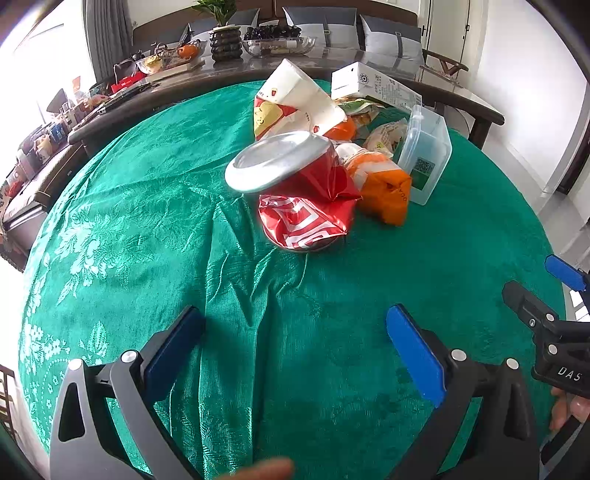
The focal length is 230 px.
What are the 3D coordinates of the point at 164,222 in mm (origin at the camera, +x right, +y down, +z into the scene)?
(-96, -18, 146)

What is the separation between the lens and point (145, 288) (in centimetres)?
11.5

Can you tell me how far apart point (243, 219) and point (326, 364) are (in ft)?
0.332

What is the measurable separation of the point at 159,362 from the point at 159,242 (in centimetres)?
9.6

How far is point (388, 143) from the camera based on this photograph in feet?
0.557

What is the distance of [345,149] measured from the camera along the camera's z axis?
14.5 centimetres

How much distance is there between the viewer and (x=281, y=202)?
11.3 cm

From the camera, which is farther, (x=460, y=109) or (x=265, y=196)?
(x=460, y=109)

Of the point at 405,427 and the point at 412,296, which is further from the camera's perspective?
the point at 412,296

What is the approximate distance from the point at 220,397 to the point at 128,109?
575 mm

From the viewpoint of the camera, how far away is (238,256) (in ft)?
0.420

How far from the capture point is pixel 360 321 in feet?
0.352

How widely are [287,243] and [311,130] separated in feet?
0.358

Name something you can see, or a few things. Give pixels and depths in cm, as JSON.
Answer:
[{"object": "green-clothed desk", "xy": [148, 222], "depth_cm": 14.7}]

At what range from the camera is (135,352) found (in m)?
0.063

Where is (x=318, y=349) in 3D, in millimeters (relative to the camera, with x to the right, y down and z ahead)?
(11, 48, 99)

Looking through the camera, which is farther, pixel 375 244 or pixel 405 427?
pixel 375 244

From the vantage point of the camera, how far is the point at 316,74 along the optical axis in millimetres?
351
